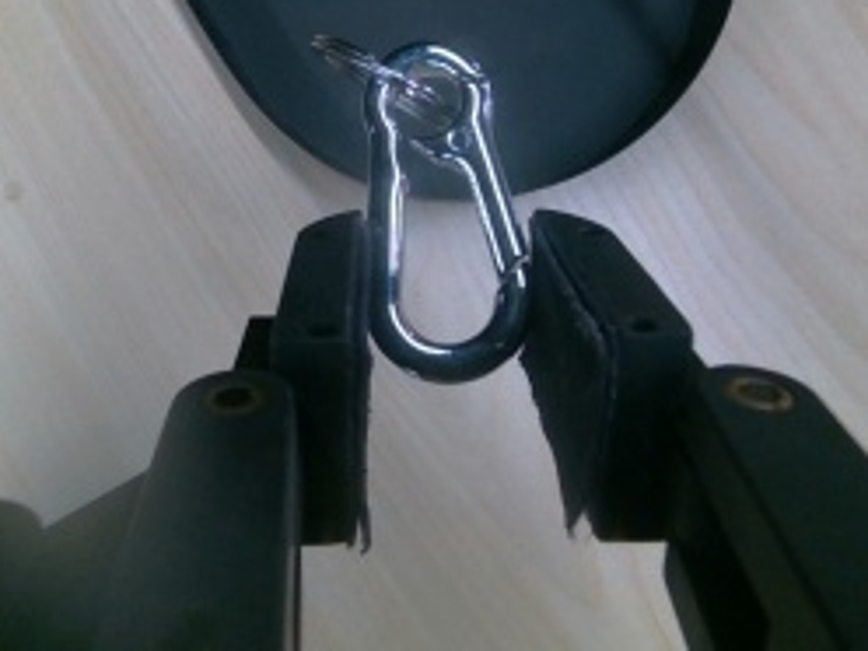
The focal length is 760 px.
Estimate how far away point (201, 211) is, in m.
0.238
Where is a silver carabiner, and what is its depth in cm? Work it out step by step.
Position in the image: (425, 120)
Edge pixels: (369, 213), (506, 185)
Span in pixels = sqrt((506 - 369)^2 + (213 - 185)^2) = 140 px
Physical span ≈ 1.9 cm
Distance = focal length * physical span / span in pixels = 760 * 1.9 / 140 = 10.3 cm
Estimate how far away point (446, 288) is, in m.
0.237
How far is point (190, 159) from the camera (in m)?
0.238
